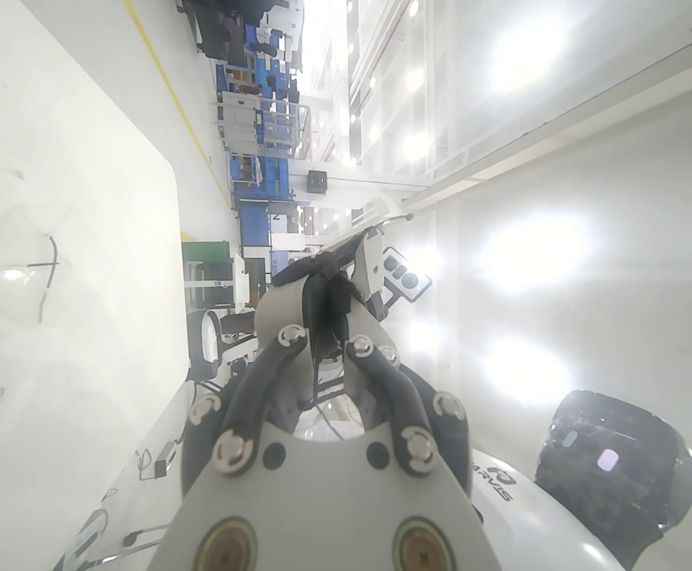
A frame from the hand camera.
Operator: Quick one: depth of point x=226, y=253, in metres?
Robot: Point x=226, y=253 has a depth from the camera of 2.52 m.
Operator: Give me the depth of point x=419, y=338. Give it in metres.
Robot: Relative to the camera, point x=419, y=338 sits at a depth of 5.16 m.
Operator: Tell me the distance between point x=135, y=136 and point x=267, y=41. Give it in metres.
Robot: Taking depth into account, point x=135, y=136 and point x=267, y=41 are 4.85 m apart.
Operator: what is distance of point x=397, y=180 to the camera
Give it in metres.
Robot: The camera sees point x=397, y=180 at a depth of 5.39 m.
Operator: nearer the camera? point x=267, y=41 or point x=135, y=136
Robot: Measured from the camera, the closer of point x=267, y=41 and point x=135, y=136 is point x=135, y=136.
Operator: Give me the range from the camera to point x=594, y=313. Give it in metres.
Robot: The estimated depth of point x=594, y=313 from the camera is 2.65 m.
